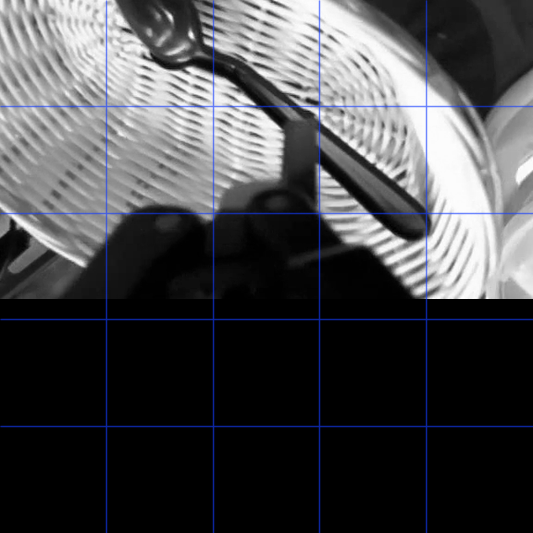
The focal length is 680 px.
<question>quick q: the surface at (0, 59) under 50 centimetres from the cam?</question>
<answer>Yes</answer>
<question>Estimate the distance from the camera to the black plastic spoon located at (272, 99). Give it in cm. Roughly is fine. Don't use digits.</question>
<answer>Twenty-four centimetres</answer>
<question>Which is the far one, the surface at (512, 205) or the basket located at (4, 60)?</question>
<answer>The basket located at (4, 60)</answer>
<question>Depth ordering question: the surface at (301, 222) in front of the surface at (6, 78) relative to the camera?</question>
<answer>Yes</answer>
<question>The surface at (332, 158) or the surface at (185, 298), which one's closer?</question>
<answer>The surface at (185, 298)</answer>
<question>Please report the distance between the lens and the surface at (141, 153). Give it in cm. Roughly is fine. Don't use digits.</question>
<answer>Thirty-one centimetres</answer>
